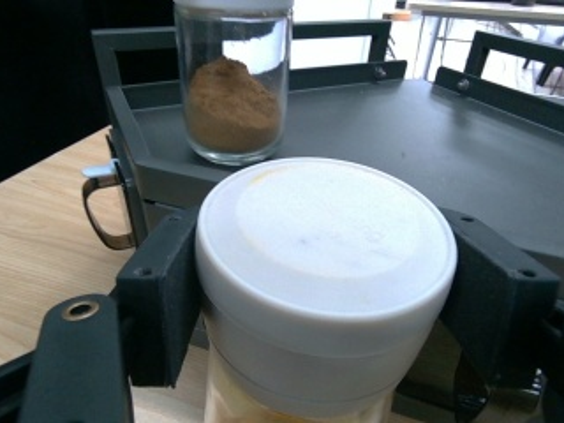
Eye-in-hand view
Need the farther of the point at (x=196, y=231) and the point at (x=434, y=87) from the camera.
the point at (x=434, y=87)

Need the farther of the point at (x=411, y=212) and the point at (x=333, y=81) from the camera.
the point at (x=333, y=81)

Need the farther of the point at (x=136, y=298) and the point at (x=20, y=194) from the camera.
the point at (x=20, y=194)

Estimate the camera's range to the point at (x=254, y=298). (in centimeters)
6.9 centimetres

